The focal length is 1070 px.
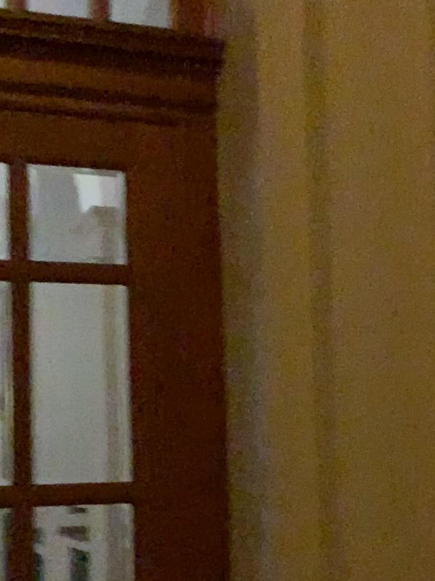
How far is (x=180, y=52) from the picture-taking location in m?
3.51

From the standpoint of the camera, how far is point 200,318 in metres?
3.43

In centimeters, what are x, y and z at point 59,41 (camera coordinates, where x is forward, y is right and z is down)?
(340, -49, -77)

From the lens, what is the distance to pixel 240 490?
3272 mm

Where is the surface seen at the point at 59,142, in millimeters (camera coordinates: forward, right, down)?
(3432, -498, -464)

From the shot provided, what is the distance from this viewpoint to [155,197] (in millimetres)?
3492

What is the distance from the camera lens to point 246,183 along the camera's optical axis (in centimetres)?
332

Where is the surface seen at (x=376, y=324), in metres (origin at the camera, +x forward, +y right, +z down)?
(3.11, 0.46, 0.10)

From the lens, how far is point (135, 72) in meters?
3.48

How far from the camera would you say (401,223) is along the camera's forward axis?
3151 mm

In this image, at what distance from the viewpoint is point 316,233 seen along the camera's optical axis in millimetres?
3196

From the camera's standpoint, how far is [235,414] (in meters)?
3.32
